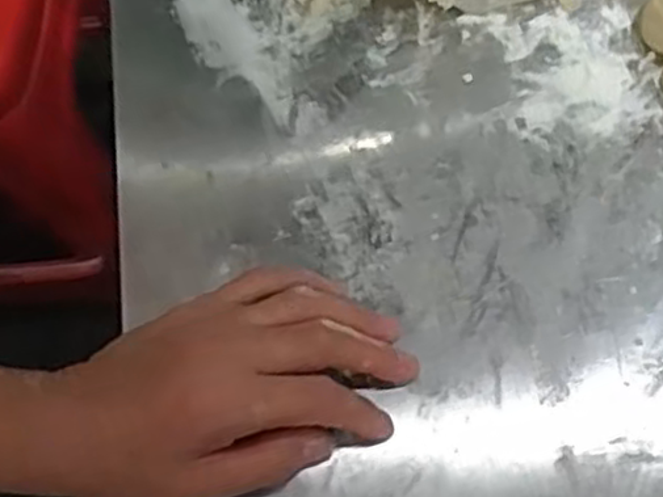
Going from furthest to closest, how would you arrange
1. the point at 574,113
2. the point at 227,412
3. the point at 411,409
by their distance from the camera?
the point at 574,113 → the point at 411,409 → the point at 227,412

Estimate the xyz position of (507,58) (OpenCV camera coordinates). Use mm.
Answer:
(98, -107, 485)

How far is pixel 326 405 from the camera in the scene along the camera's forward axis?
0.390 metres

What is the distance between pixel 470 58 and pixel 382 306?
0.502ft

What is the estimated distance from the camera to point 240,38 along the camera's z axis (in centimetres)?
51.3

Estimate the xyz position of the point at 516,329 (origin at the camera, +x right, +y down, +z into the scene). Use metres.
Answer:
(0.092, 0.041, 0.433)

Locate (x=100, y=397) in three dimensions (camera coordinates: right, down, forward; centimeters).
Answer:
(-9.5, 6.2, 39.5)

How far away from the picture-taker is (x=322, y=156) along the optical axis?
0.473 m

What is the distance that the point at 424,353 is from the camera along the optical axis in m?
0.434

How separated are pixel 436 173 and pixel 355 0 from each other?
0.396 ft

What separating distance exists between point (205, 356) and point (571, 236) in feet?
0.628

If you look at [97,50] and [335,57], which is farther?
[97,50]

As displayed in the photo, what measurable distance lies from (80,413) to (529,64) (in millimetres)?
287

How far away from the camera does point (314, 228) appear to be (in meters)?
0.462

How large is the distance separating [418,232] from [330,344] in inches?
3.41

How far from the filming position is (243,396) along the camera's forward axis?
1.245ft

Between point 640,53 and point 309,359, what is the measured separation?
0.254 meters

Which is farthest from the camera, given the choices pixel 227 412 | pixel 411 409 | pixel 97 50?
pixel 97 50

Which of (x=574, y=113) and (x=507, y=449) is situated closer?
(x=507, y=449)

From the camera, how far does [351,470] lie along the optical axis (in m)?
0.421

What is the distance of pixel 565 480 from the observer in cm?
40.6

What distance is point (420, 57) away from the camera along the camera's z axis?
0.495m

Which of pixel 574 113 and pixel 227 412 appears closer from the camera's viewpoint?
pixel 227 412
